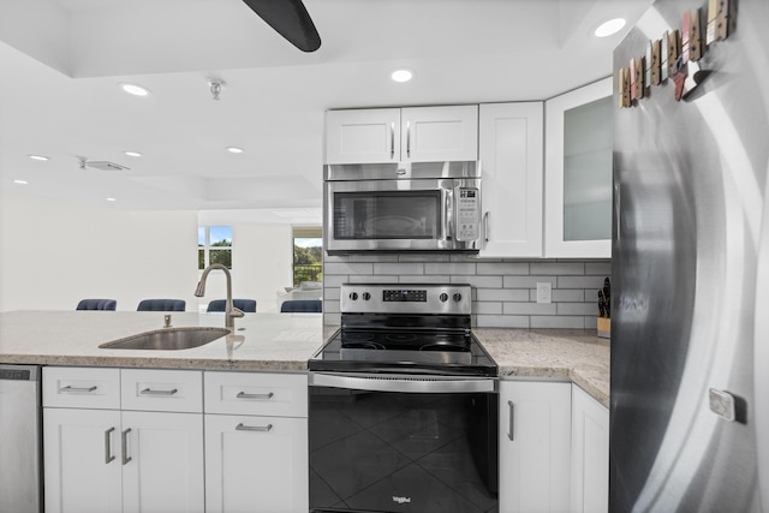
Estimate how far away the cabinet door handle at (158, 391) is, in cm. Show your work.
Endpoints: (140, 391), (177, 392)
Actual span ~ 14.7 cm
Apparent span = sqrt((177 - 140)**2 + (392 - 391)**2) = 37 px
Focal length ~ 340 px
Depth = focal length * actual span / apparent span = 340 * 14.7 / 37 = 135.1 cm
